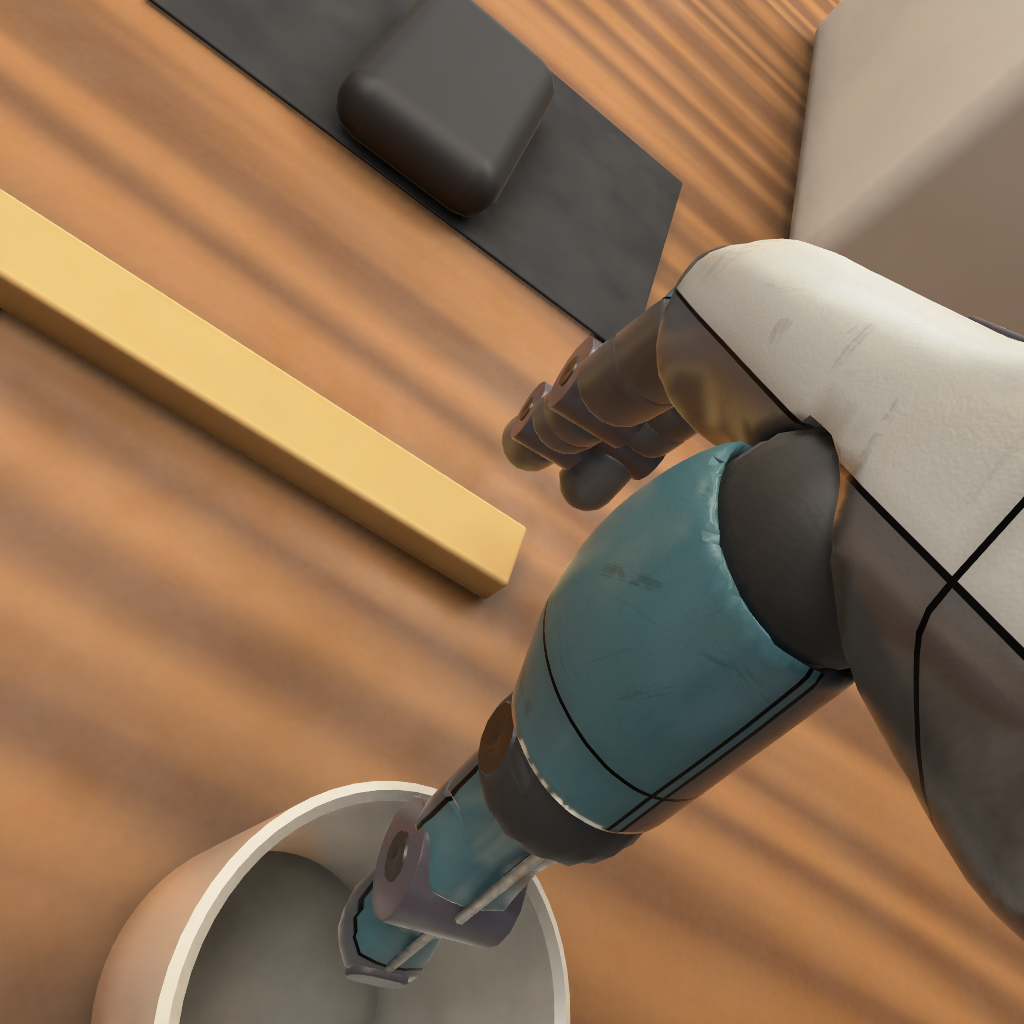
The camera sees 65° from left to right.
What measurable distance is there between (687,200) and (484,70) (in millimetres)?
188

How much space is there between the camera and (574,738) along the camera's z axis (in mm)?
112

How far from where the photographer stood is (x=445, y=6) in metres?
0.423

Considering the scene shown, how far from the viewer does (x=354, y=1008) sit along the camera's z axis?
23.0cm

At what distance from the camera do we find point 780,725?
10.3cm

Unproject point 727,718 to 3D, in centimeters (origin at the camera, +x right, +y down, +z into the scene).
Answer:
(2.7, 2.6, 10.1)

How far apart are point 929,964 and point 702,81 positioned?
61.8cm

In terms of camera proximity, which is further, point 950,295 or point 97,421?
point 950,295

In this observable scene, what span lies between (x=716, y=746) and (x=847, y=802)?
1.074ft

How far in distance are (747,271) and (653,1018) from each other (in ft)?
0.878

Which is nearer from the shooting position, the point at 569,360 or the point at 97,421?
the point at 569,360

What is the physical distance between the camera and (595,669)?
107 millimetres

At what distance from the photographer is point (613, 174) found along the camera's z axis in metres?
0.504

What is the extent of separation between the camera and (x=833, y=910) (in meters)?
0.350

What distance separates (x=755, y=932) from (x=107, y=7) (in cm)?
47.3

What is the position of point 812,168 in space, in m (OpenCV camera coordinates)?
(0.230, -0.263, 0.616)

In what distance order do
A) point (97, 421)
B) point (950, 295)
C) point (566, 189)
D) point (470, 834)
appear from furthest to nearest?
point (950, 295) > point (566, 189) > point (97, 421) > point (470, 834)

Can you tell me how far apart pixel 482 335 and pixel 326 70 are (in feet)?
0.515

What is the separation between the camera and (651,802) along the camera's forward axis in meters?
0.113

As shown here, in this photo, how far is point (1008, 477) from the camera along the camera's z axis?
0.244ft

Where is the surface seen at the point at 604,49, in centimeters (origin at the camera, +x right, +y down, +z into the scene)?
(6.6, -33.1, 57.6)

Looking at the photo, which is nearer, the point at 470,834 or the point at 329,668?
the point at 470,834

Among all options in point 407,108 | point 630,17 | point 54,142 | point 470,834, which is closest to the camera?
point 470,834
